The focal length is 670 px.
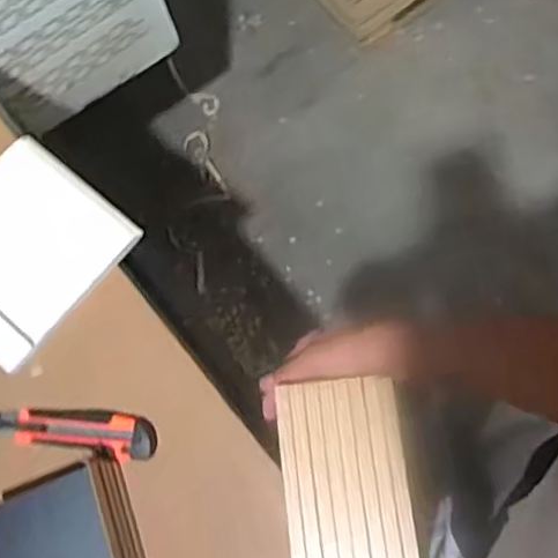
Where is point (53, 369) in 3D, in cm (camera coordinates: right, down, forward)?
(-23.5, 9.3, 73.0)

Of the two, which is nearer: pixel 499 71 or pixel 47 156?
pixel 47 156

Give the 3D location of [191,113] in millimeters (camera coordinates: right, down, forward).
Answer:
(-227, -431, 1742)

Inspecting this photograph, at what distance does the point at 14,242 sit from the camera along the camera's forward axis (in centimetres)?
75.6

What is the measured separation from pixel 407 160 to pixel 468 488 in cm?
115.1

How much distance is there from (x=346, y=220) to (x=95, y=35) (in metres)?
0.77

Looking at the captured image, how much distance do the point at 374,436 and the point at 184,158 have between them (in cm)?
125.9

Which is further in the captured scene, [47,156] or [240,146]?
[240,146]

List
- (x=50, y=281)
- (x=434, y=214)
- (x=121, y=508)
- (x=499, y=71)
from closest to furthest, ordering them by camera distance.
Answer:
(x=121, y=508), (x=50, y=281), (x=434, y=214), (x=499, y=71)

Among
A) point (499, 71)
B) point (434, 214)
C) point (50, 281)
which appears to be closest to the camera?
point (50, 281)

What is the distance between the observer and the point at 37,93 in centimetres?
105.6

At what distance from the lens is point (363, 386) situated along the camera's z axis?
1.893 ft

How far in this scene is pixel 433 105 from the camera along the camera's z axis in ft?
5.47

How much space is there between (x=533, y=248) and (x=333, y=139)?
0.56 metres

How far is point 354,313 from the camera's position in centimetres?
158.7

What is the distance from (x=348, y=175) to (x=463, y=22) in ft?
1.74

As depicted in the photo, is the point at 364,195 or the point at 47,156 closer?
the point at 47,156

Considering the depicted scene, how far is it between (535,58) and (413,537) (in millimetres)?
1523

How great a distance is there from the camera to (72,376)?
0.73m

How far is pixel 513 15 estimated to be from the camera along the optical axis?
5.686 ft

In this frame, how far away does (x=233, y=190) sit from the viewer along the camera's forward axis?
5.518 ft

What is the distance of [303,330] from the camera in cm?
159.3

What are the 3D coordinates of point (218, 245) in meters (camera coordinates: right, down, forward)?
(-0.143, -0.082, 1.627)
